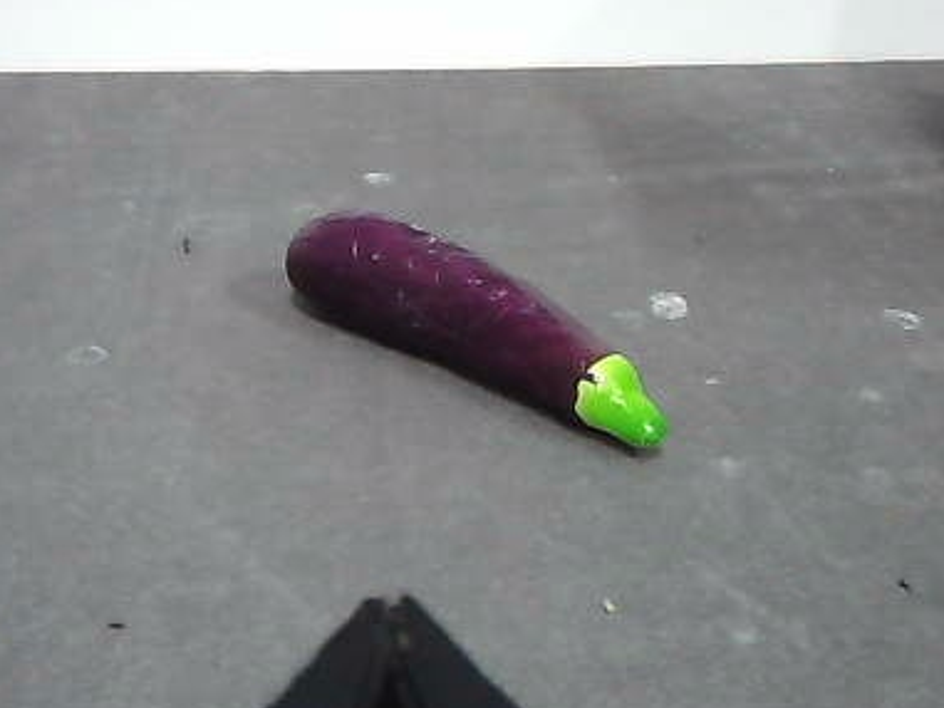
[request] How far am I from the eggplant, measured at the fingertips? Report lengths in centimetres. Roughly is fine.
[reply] 28
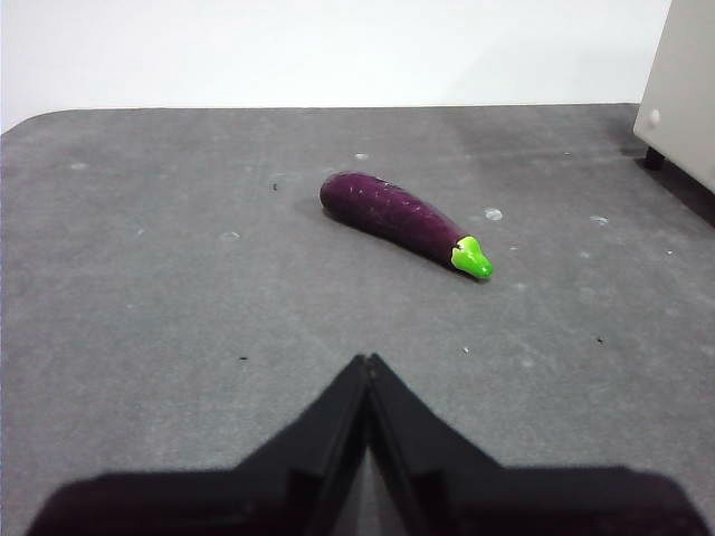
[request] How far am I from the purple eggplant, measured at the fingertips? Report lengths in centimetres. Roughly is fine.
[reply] 28
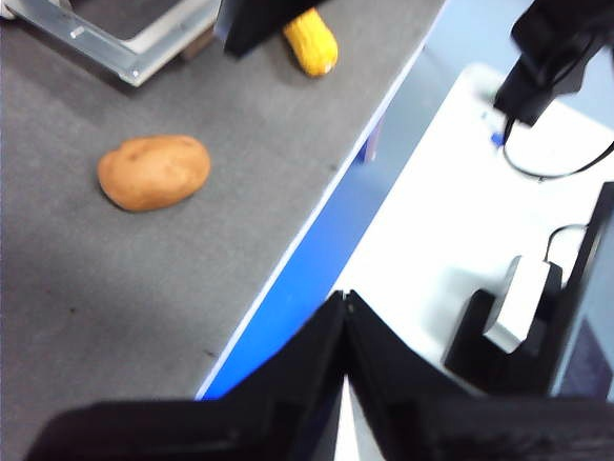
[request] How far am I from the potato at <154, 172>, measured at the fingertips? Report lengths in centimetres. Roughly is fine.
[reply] 35
